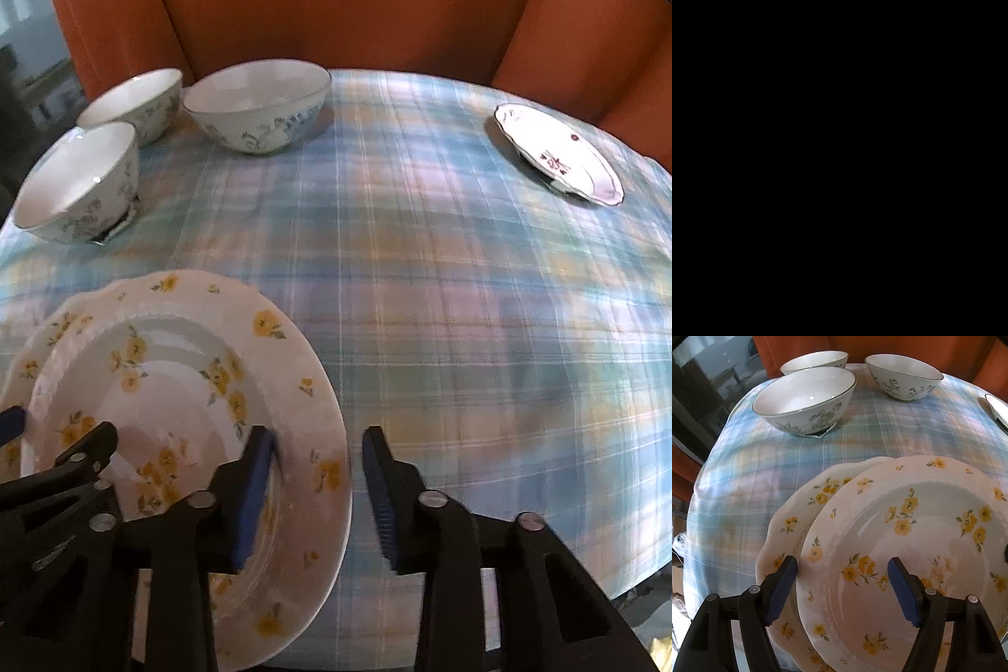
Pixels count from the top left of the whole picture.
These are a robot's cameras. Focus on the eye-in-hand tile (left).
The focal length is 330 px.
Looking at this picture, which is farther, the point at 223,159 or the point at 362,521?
the point at 223,159

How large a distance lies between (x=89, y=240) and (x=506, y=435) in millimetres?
355

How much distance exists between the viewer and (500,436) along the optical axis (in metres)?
0.18

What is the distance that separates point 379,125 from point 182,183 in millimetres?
205

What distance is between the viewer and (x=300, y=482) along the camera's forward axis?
0.355 feet

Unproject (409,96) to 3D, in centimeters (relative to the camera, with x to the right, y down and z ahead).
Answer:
(9.6, -30.0, 33.0)

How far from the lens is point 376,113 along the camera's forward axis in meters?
0.31

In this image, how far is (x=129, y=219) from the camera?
0.24 metres

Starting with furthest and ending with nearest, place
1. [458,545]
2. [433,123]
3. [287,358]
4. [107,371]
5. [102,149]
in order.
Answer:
[433,123] → [102,149] → [107,371] → [287,358] → [458,545]

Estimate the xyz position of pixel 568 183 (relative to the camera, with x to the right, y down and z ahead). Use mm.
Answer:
(235, -155, 247)

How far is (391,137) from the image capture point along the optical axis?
28.7 cm

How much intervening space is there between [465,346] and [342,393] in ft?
0.28

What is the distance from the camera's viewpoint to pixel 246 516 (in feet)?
0.24

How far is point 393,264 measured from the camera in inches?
8.76

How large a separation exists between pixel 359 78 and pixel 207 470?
17.83 inches

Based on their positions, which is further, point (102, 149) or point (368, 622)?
point (102, 149)

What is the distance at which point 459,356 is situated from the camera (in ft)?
0.65

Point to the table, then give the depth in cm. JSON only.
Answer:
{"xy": [479, 307], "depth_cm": 21.2}
